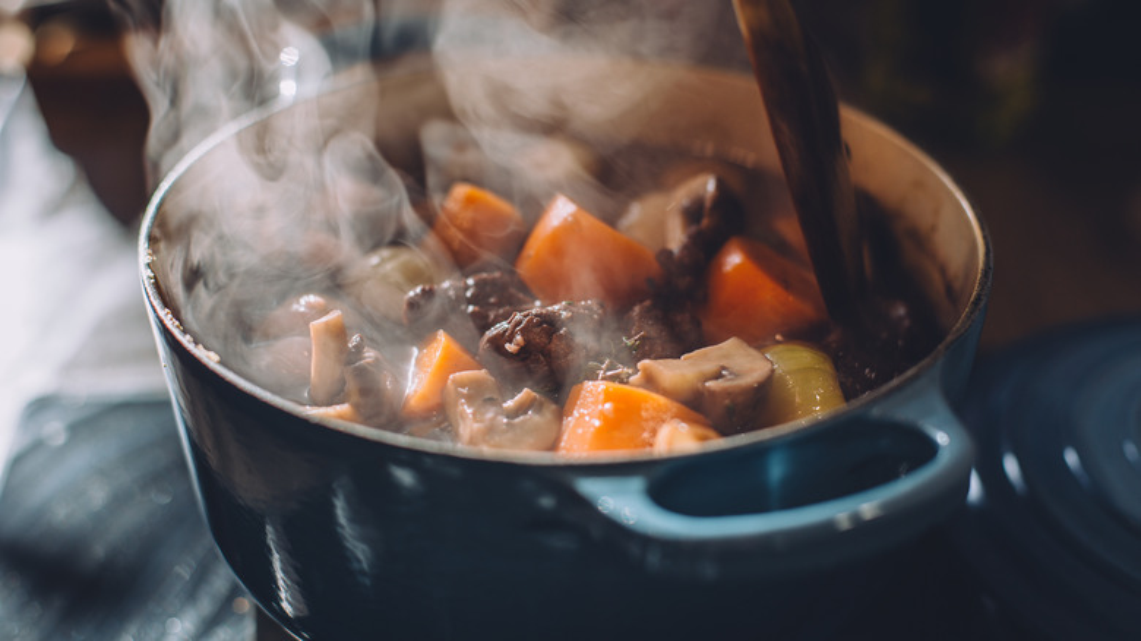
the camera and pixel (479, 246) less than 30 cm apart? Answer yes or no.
no
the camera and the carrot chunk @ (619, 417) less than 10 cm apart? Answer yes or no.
no
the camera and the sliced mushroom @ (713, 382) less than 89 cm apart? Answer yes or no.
yes
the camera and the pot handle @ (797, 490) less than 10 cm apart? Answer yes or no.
no
